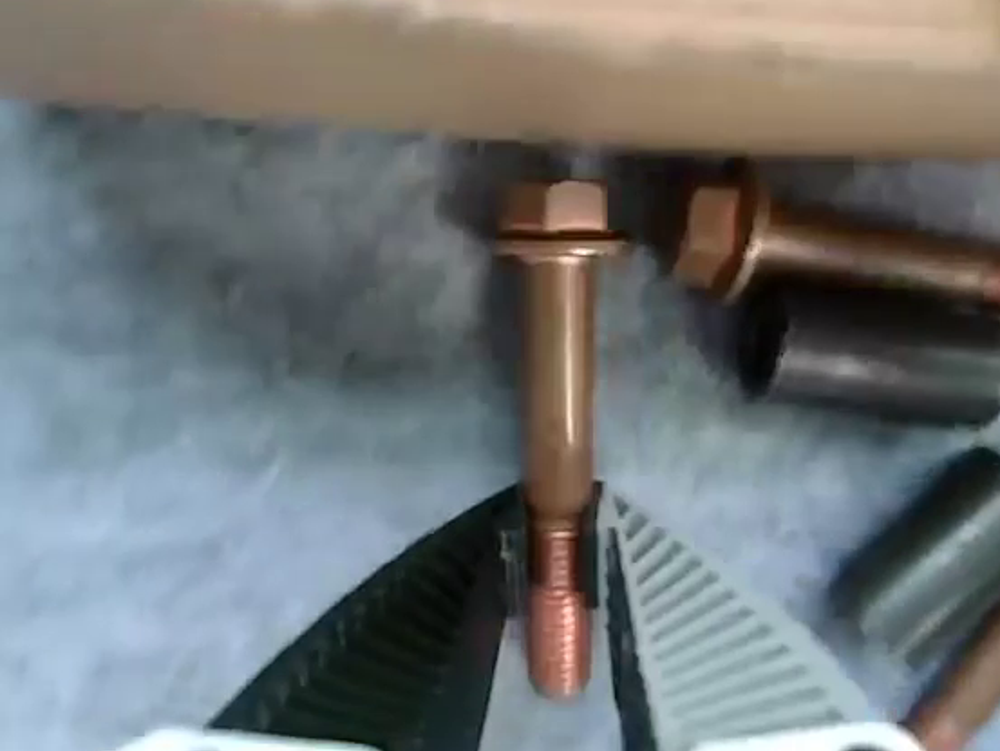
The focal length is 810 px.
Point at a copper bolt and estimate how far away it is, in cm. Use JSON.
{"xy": [556, 230], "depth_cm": 10.2}
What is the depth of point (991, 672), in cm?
12.2
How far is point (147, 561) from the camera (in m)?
0.114
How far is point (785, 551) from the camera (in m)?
0.126
